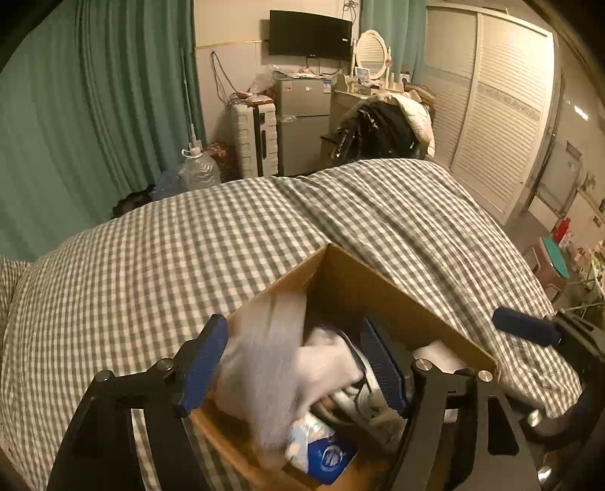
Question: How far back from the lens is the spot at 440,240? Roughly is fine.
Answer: 36 cm from the camera.

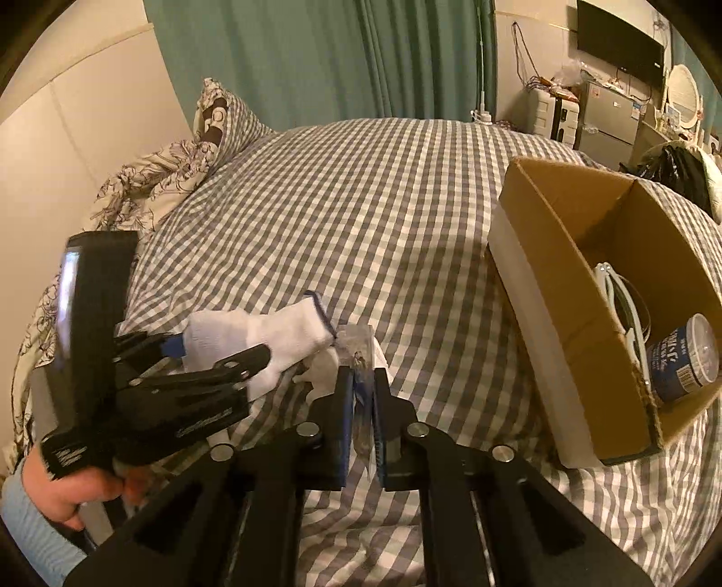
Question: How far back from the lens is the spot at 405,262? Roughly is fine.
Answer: 28 cm from the camera.

